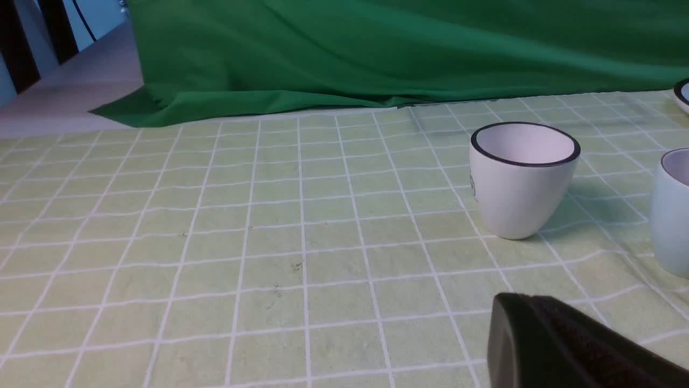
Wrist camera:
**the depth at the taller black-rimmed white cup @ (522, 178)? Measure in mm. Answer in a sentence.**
The range from the camera to the taller black-rimmed white cup @ (522, 178) is 335 millimetres.

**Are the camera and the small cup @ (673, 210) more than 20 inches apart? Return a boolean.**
False

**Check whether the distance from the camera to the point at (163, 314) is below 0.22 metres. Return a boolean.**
False

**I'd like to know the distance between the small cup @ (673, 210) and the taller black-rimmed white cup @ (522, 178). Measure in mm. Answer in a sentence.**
Measured in 3D, the distance from the small cup @ (673, 210) to the taller black-rimmed white cup @ (522, 178) is 95 millimetres.

